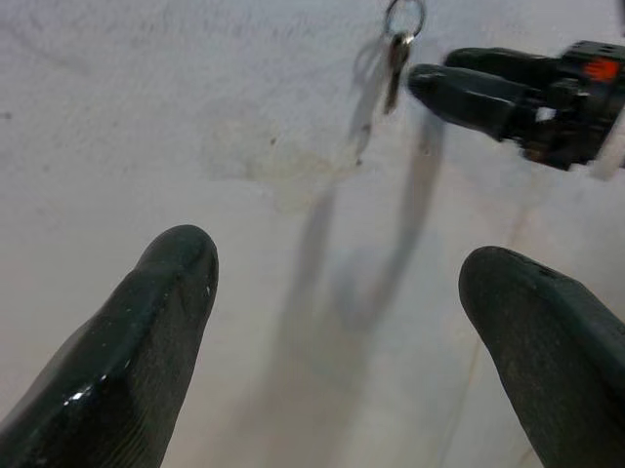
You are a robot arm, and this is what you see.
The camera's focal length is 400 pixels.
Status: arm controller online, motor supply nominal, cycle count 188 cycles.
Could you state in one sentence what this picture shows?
The picture shows a dark robotic gripper beside a key on a ring, in front of a pale, marked surface, with the camera's own gripper fingers in the foreground.
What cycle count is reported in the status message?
188 cycles
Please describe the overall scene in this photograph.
The view shows a pale, slightly stained surface with scattered dark specks and soft shadows. Two dark gripper fingers extend from the lower corners. Near the top, a small key hangs from a metal ring, and another dark gripper with an orange-red mark reaches in from the right.
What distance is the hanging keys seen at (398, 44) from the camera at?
about 25.3 centimeters
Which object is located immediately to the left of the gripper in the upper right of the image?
A key on a metal ring
